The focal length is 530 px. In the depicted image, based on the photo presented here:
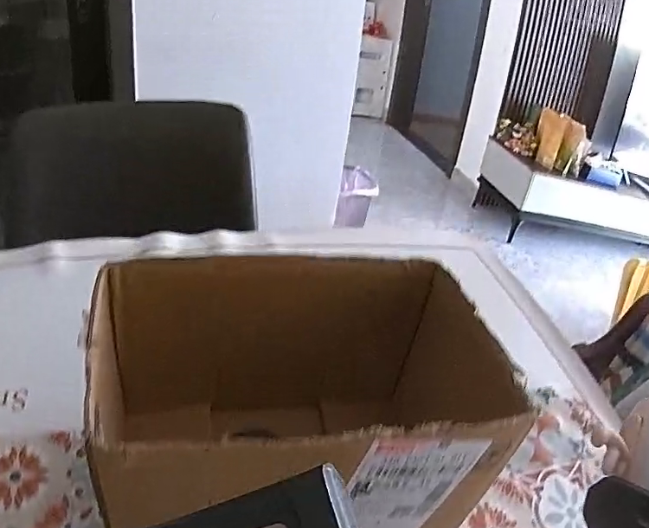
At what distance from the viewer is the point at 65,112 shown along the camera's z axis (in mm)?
716

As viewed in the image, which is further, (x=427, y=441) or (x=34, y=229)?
(x=34, y=229)

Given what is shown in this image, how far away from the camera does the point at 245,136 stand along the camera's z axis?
0.792 metres

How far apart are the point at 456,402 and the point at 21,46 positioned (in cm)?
141.6

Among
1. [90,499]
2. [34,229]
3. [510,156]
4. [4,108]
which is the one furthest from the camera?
[510,156]

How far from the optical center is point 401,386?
16.87 inches

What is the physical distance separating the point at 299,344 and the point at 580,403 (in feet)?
1.111

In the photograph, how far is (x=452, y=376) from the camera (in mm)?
354

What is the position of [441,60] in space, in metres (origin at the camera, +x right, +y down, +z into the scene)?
(0.860, -1.442, 3.482)

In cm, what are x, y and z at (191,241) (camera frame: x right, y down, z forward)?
(-15.8, -3.0, 63.1)

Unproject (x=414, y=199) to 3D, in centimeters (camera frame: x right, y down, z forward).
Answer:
(46.3, -34.2, 271.1)

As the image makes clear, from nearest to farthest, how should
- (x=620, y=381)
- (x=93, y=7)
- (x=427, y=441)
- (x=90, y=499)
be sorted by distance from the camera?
1. (x=427, y=441)
2. (x=90, y=499)
3. (x=620, y=381)
4. (x=93, y=7)

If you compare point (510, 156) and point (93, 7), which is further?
point (510, 156)

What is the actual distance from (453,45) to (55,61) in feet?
9.371

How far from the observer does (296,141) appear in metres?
1.537

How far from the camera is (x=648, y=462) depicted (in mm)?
124

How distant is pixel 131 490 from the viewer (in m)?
0.216

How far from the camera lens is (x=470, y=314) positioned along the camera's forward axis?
1.108 feet

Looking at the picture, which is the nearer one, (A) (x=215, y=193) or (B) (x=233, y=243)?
(B) (x=233, y=243)

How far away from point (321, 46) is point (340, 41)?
56mm

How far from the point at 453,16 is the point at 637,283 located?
8.278ft

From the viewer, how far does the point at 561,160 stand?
2376 mm

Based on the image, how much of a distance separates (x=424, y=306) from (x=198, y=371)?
0.574 ft
